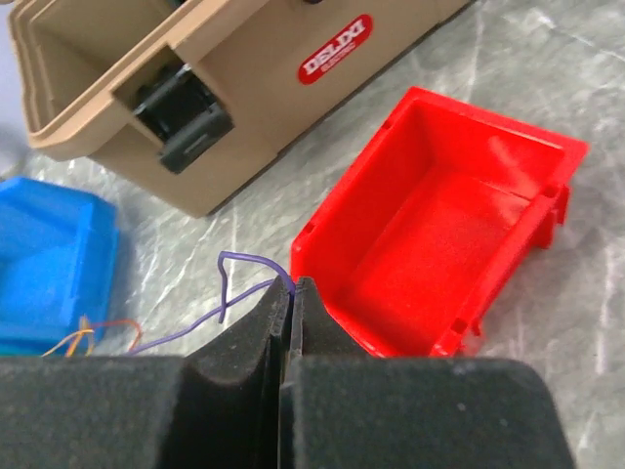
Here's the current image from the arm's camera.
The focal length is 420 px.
Can you tell how far the spot at (55, 201) is from the camera? Use a full sentence.
=> In this image, the depth of the spot at (55, 201) is roughly 423 mm.
Taking depth into account, what's the distance between the spot at (351, 72) and the red bin @ (455, 225)? Use a full sentence.
=> The vector from the spot at (351, 72) to the red bin @ (455, 225) has a length of 170 mm.
How much distance separates the camera from the spot at (499, 157)? Use a full sentence.
=> The spot at (499, 157) has a depth from the camera of 283 mm.
